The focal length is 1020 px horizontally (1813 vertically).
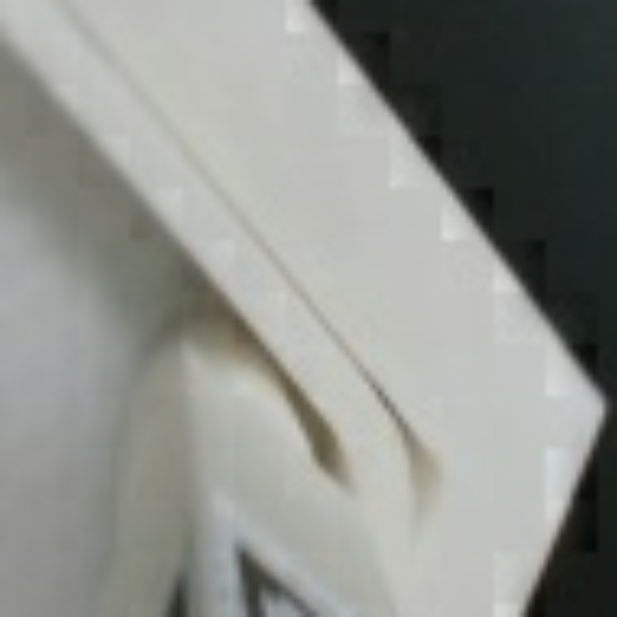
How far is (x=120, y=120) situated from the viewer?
149mm

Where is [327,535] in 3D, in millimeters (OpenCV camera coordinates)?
(3, 17, 137)

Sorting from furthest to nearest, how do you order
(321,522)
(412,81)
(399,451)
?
(412,81)
(399,451)
(321,522)

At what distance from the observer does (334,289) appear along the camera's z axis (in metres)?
0.16

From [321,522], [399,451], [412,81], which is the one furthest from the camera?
[412,81]

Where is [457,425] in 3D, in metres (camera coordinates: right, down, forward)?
(0.024, 0.011, 0.164)

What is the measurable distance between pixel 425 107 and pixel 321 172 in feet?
0.13

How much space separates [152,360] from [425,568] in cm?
5.0

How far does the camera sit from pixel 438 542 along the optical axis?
0.17 m

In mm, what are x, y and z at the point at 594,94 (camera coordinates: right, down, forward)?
(53, -22, 193)

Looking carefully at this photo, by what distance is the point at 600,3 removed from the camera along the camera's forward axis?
192 mm

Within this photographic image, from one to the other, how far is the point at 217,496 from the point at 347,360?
0.04 m

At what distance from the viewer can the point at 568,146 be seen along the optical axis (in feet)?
0.64

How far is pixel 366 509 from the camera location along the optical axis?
0.16 metres

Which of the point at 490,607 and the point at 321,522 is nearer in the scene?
the point at 321,522

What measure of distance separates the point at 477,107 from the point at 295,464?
2.45 inches

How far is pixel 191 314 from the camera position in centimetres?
17.8

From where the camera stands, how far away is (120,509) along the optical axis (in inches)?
6.51

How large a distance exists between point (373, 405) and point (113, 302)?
49mm

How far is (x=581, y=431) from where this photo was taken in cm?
16.9

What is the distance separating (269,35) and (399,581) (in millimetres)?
53
